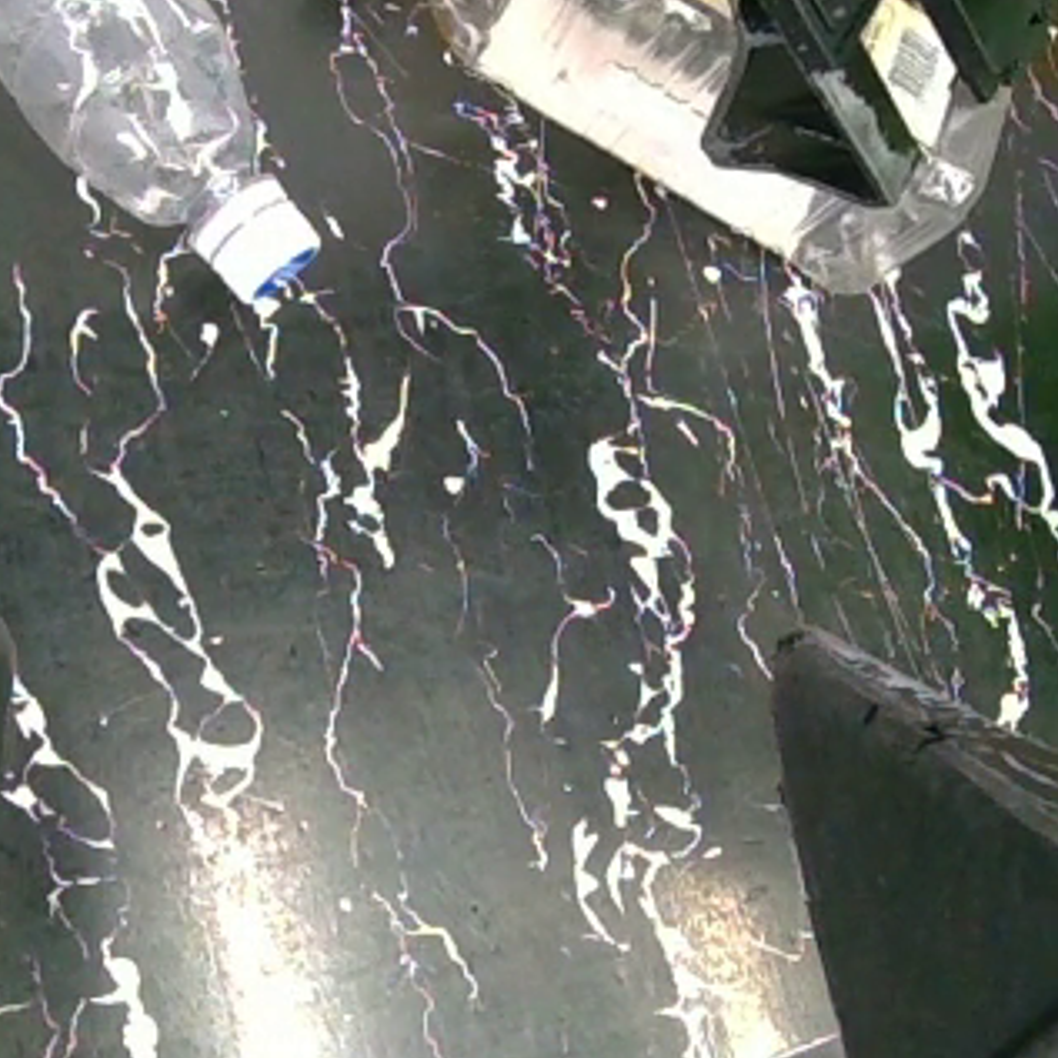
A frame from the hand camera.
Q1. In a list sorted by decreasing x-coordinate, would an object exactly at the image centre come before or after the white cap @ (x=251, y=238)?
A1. before

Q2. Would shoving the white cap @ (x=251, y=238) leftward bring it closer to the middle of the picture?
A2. no

